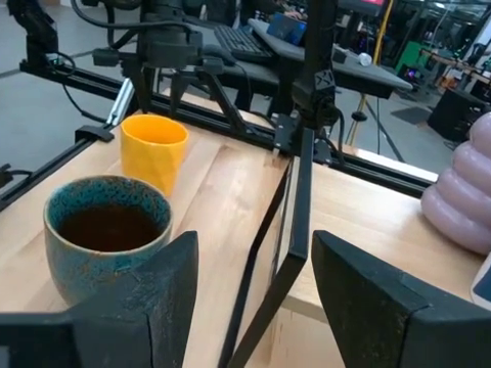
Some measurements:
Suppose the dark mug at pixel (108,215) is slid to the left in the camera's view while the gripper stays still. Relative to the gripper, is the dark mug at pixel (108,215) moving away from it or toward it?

away from it

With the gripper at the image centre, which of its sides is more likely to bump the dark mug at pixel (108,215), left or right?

left

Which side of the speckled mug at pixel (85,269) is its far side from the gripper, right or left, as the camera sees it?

left

